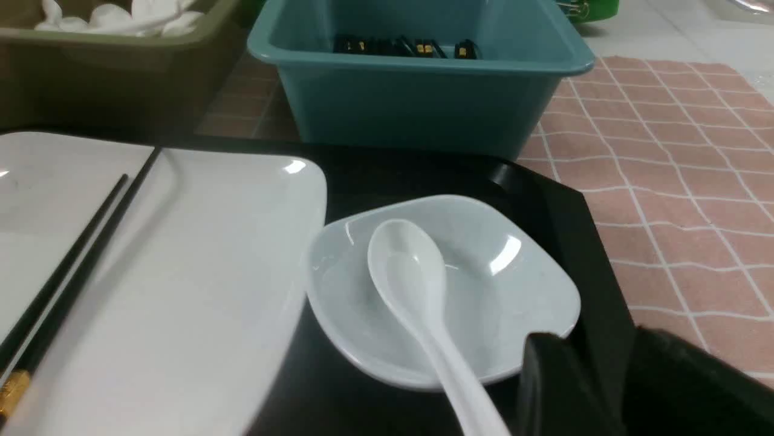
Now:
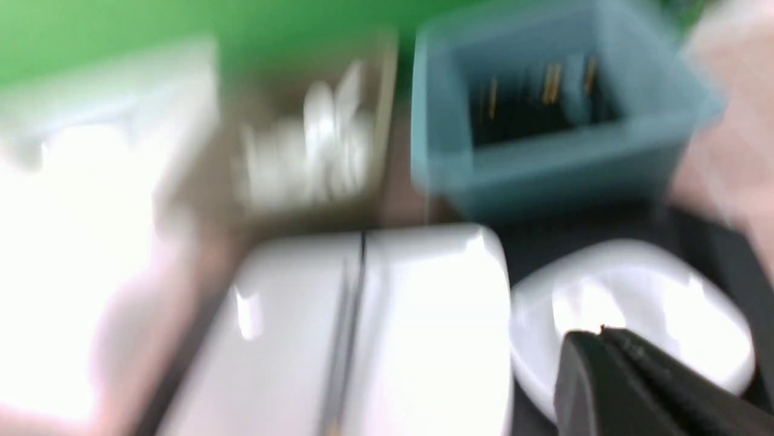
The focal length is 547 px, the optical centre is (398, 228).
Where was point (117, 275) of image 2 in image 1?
out of view
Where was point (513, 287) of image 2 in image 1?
[327, 223]
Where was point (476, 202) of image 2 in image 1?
[309, 123]
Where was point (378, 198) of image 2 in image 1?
[190, 89]
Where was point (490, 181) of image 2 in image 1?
[330, 92]
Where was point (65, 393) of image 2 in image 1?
out of view
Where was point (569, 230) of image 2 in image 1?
[404, 179]
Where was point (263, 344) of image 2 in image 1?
out of view
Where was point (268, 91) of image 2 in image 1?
out of view
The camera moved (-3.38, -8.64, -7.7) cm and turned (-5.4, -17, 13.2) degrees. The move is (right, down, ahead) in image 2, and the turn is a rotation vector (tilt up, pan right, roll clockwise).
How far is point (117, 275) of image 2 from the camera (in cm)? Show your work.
Match in image 1: out of view, so can't triangulate
Depth by eye ≈ 48.8 cm
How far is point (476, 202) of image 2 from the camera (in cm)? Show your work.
Match in image 1: (309, 123)
Lens distortion: small
Without the rotation = (309, 123) rotated by (5.4, 17, -13.2) degrees = (443, 75)
Shift in y = 75 - 202 = -127 px
Pixels from centre = 75 - 228 = -153 px
Depth = (focal length * move down - pixels from centre * move ahead) / shift = (547 * (-8.64) - (-153) * (-7.7)) / (-127) = (-4726.08 - 1178.1) / (-127) = -5904.18 / (-127) = 46.5 cm
